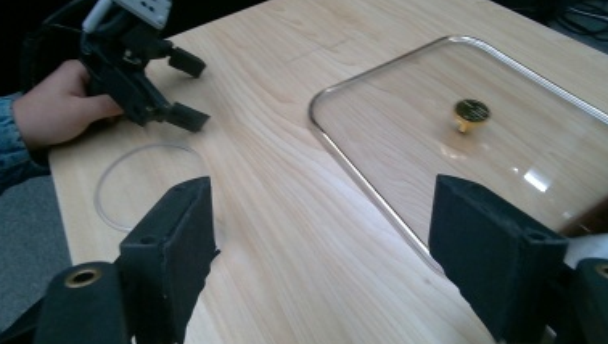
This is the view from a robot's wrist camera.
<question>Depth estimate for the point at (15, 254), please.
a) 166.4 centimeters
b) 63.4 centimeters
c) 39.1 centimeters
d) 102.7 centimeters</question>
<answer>d)</answer>
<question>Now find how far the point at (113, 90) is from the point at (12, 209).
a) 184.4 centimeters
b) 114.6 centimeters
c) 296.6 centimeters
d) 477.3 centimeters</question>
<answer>b)</answer>
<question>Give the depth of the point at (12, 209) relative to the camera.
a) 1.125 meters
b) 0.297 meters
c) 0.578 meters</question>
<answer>a)</answer>
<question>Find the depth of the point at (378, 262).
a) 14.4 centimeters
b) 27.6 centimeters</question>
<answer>b)</answer>
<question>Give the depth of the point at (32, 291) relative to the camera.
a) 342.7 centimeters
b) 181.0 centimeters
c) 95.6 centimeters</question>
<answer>c)</answer>
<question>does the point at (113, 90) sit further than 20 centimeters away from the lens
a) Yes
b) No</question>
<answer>a)</answer>
